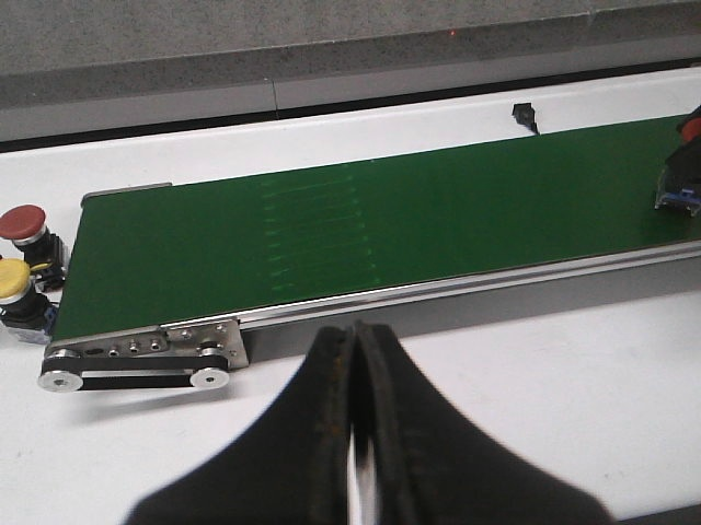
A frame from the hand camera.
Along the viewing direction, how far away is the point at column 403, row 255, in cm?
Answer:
About 42 cm.
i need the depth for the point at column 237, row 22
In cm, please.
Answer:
About 62 cm.
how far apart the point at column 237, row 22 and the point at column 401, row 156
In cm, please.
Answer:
About 28 cm.
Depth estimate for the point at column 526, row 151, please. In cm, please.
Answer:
About 49 cm.
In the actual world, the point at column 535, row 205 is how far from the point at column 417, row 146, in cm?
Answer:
About 20 cm.
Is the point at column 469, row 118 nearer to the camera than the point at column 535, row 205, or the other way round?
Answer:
The point at column 535, row 205.
